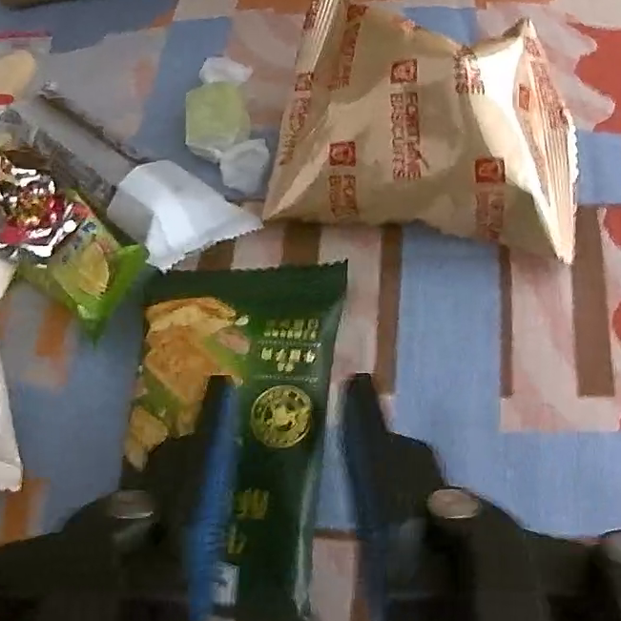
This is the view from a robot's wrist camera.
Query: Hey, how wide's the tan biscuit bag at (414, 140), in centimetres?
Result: about 4.5 cm
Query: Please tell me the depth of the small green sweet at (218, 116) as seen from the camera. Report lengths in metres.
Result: about 0.172 m
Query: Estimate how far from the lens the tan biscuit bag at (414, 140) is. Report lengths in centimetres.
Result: about 13.1 cm
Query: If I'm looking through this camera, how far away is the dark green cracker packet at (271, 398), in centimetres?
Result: about 12.2 cm
